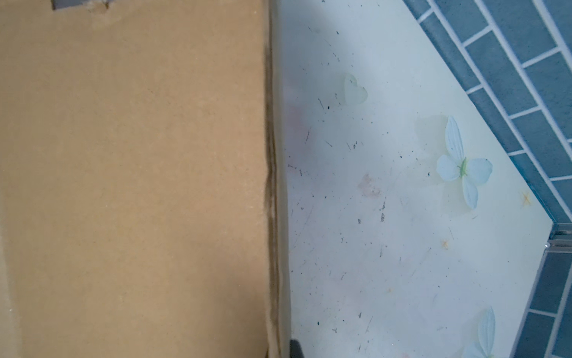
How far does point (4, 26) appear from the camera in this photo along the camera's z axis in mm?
132

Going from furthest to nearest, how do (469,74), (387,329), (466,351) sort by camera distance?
1. (469,74)
2. (466,351)
3. (387,329)

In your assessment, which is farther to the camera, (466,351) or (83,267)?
(466,351)

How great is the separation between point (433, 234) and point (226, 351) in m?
0.30

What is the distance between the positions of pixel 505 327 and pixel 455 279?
120mm

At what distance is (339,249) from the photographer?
0.853ft

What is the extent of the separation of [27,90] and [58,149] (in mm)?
33

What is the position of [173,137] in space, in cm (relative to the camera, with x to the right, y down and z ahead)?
(-4.6, -1.5, 10.6)

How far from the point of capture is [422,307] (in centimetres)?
29.2

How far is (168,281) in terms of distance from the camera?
0.350 feet

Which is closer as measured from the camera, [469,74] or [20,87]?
[20,87]

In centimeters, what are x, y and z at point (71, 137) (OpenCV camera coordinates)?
(-9.8, -1.7, 11.7)

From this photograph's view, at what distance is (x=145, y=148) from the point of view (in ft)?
0.36

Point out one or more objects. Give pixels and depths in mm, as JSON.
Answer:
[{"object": "cardboard", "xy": [108, 167], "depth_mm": 113}]

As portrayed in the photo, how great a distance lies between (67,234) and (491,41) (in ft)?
1.57

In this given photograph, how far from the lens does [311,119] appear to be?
274 mm

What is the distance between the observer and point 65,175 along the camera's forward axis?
0.12 m

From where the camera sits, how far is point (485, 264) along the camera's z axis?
1.143ft
